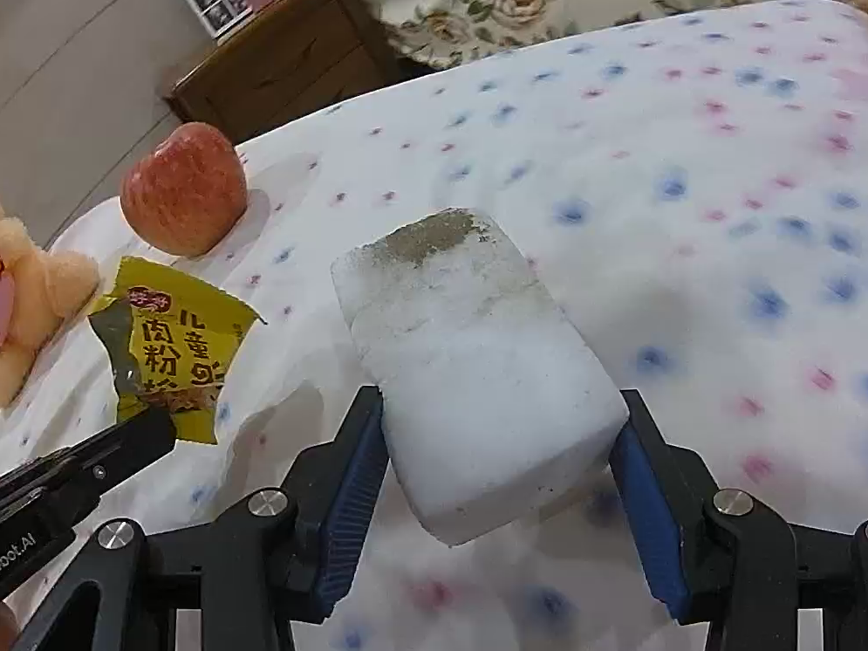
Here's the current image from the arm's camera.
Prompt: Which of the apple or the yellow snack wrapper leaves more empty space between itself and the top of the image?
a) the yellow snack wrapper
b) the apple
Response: a

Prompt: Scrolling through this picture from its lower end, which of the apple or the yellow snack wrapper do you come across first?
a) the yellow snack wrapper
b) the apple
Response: a

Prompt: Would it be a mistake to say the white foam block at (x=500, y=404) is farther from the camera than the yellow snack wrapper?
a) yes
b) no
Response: a

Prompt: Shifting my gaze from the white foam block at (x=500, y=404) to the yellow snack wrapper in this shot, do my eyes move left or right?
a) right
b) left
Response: b

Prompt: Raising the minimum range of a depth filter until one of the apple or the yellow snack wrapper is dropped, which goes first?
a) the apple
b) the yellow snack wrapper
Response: b

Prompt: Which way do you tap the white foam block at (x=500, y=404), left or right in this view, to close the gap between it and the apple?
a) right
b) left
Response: b

